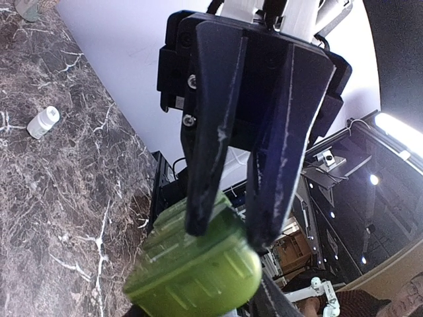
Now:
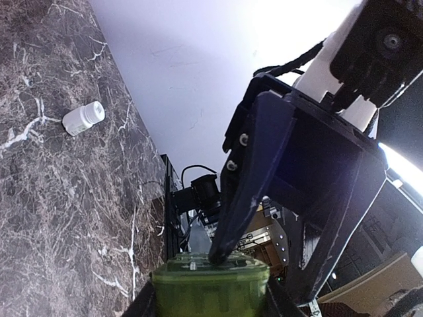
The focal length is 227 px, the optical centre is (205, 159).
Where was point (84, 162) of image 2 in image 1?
[49, 160]
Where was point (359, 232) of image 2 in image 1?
[383, 212]
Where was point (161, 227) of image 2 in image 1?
[144, 220]
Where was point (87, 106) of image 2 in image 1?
[43, 111]
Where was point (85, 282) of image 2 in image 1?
[40, 262]
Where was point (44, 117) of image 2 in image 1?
[9, 126]
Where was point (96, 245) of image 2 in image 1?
[56, 231]
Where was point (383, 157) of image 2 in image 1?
moved
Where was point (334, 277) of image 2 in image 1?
[364, 262]
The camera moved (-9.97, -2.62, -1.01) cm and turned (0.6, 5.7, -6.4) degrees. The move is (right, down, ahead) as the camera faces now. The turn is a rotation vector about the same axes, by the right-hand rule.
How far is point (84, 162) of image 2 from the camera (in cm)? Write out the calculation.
In image 1: (49, 160)
Lens distortion: too large to triangulate
Depth ≈ 26.9 cm
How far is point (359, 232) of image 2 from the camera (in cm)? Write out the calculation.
In image 1: (383, 212)
Lens distortion: too large to triangulate
Depth ≈ 352.5 cm
